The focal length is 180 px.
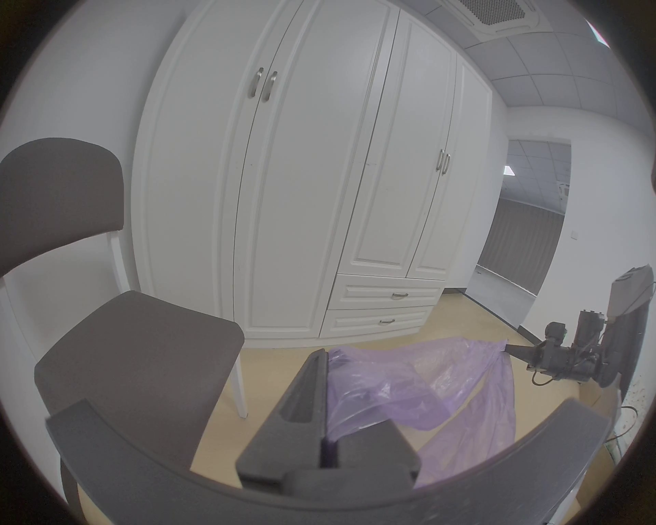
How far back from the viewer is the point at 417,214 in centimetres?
74.1

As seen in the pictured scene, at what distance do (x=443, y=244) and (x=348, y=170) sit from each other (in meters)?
0.687

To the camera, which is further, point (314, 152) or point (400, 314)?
point (400, 314)

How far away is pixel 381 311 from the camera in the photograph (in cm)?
91.5

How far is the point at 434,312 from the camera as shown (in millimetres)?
1524

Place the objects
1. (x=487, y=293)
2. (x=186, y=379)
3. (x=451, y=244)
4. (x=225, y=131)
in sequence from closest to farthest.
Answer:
(x=186, y=379)
(x=225, y=131)
(x=451, y=244)
(x=487, y=293)

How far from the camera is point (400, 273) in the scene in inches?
33.49

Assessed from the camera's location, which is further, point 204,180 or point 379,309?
point 379,309

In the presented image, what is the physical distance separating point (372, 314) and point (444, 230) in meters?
0.598

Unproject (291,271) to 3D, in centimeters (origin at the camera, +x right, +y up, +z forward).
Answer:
(-13.7, -3.0, 66.2)

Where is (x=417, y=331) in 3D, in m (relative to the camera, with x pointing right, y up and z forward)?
(0.643, -0.490, 1.152)

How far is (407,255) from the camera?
819 mm

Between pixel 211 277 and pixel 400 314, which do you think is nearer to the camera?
pixel 211 277

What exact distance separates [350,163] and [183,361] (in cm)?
68.9

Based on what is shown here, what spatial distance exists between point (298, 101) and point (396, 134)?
0.382 m

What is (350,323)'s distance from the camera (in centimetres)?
87.9

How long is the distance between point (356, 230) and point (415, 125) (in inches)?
20.39

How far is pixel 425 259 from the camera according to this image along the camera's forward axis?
2.871 feet

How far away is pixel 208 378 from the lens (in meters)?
0.212

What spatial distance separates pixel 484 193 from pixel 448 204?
1.661 m

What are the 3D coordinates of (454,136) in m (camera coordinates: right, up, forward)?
(0.622, 0.620, 0.633)

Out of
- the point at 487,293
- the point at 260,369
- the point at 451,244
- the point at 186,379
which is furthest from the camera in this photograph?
the point at 487,293

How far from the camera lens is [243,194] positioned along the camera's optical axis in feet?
1.651
